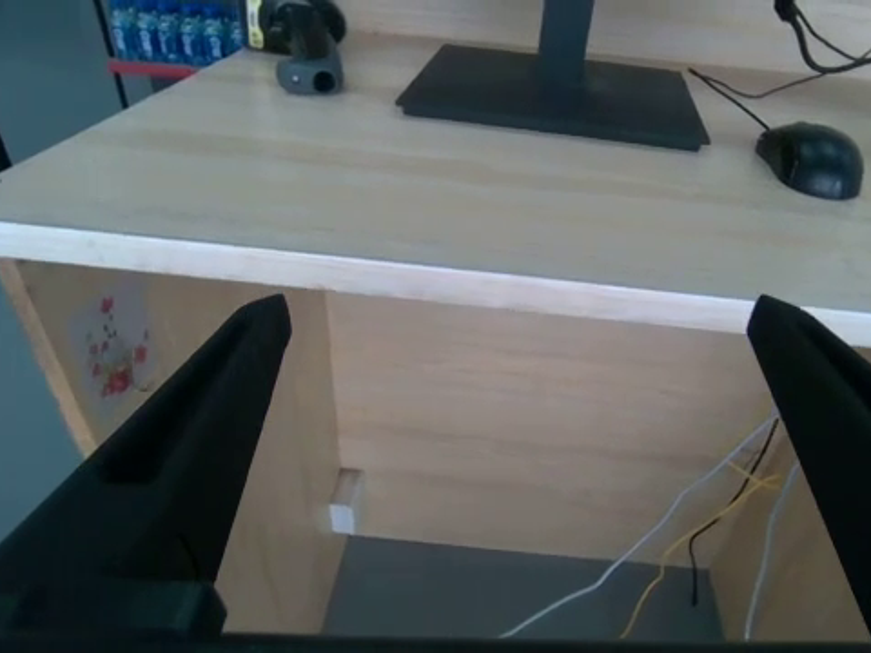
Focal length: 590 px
Would a camera move just long enough to touch the mouse be too short to touch the bottle near (167,48)?

yes

If some code reports x(the bottle near (167,48)) > x(the mouse) for this photo, which way across the image, left or right, does its x-axis run?

left

Which side, right or left, should the arm veer to deliberately nudge the mouse?

right

If the true camera distance of the bottle near (167,48) were mistakenly recorded as the distance of the mouse, would the recorded value for the mouse be too low or too high?

too high

